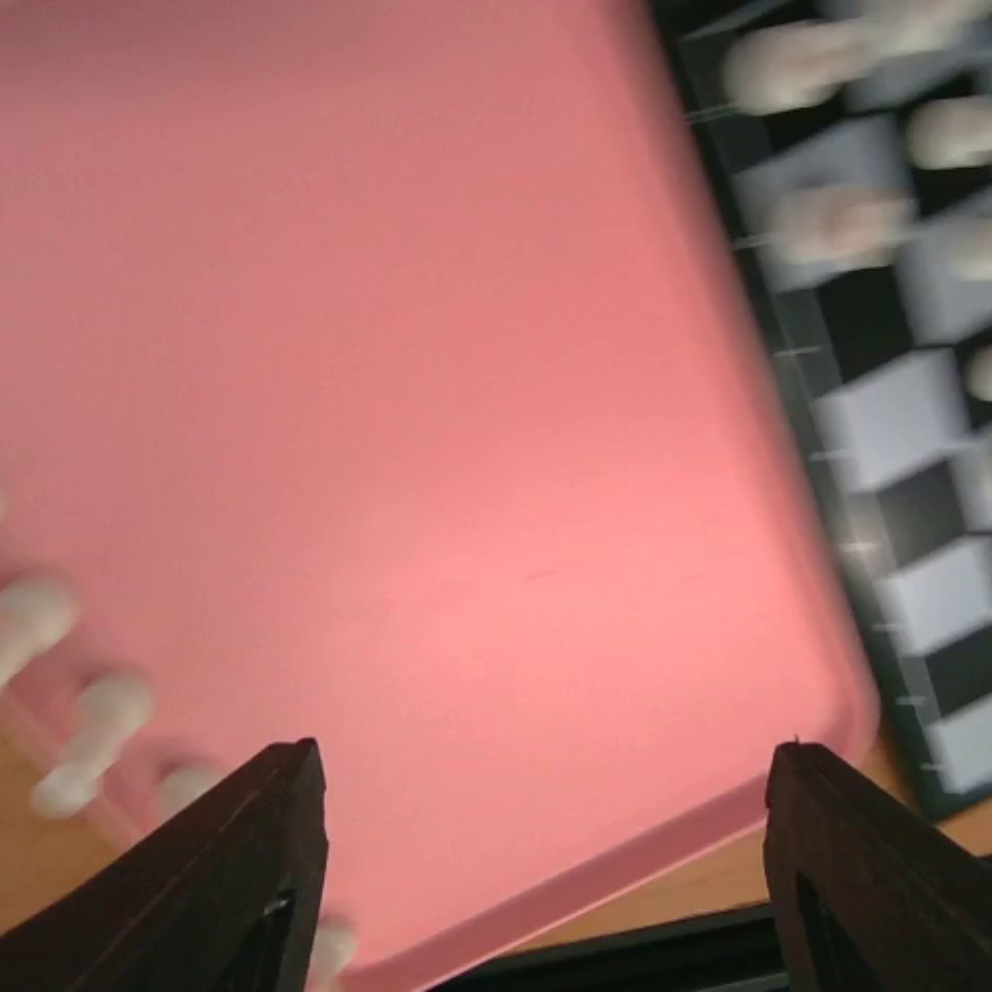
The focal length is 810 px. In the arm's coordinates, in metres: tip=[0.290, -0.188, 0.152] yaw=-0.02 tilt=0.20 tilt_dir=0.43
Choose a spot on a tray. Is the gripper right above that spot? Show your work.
Tray: pixel (366, 412)
Where the gripper would land: (459, 458)
Gap right in the picture ~ -0.023 m
Gap up in the picture ~ 0.015 m
Picture right, in the arm's axes = (cos(yaw), sin(yaw)) = (cos(-0.02), sin(-0.02)) = (1.000, -0.020)
Picture up, in the arm's axes = (-sin(yaw), cos(yaw)) = (0.020, 1.000)
Move = gap right * picture right + gap up * picture up = -0.023 * (1.000, -0.020) + 0.015 * (0.020, 1.000) = (-0.023, 0.015) m
New position = tip + move = (0.290, -0.188) + (-0.023, 0.015) = (0.267, -0.173) m
Distance to move = sqrt((-0.023)**2 + 0.015**2) = 0.027 m
Lined up (within 0.02 m)? 0.027 >= 0.02, so no
